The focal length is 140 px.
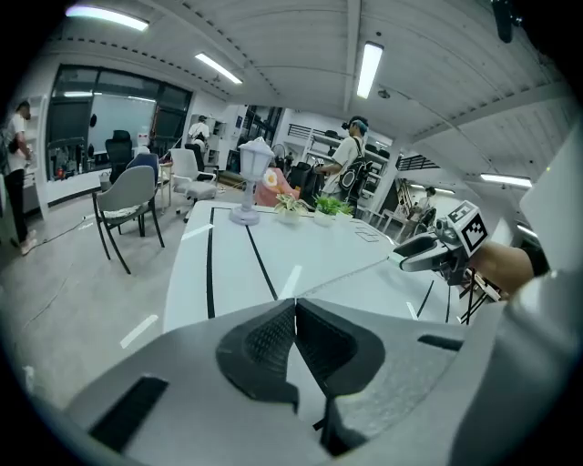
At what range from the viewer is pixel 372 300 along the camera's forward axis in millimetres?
207

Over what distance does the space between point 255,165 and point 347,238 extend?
13.91 inches

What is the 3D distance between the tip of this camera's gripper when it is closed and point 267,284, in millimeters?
85

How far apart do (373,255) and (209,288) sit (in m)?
0.425

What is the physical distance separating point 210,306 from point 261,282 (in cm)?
7.3

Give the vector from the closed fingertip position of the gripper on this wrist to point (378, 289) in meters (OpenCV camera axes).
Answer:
(0.165, 0.065, 0.130)

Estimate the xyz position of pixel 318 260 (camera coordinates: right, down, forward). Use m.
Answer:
(0.052, 0.060, 0.273)

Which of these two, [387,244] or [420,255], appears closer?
[420,255]

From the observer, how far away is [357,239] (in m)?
0.455

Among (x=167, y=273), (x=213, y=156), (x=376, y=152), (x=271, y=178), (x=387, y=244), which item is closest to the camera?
(x=387, y=244)

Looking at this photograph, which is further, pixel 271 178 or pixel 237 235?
pixel 271 178

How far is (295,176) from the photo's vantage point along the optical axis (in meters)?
3.058

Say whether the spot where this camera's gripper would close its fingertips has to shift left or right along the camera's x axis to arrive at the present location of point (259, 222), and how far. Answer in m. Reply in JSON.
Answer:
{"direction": "left", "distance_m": 0.094}

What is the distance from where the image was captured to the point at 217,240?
22.7cm

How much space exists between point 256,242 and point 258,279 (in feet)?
0.311

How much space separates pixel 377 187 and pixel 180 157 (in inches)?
157.25

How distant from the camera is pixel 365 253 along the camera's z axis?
379 millimetres

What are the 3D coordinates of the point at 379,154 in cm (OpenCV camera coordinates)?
(210.8, -189.0, 277.8)

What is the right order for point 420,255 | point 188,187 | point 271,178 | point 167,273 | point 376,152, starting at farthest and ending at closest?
point 376,152, point 271,178, point 188,187, point 167,273, point 420,255

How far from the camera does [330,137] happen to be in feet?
9.256

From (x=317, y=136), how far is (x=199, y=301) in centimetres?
374.8

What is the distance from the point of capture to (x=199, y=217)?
273mm

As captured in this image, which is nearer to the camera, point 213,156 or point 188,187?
point 188,187

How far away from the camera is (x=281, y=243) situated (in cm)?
28.9

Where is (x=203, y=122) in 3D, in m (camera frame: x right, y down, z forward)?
(-2.328, -2.853, 2.647)

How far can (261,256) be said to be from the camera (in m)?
0.231

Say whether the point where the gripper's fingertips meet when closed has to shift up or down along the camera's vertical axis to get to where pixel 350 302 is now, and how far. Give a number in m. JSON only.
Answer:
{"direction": "down", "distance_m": 0.058}
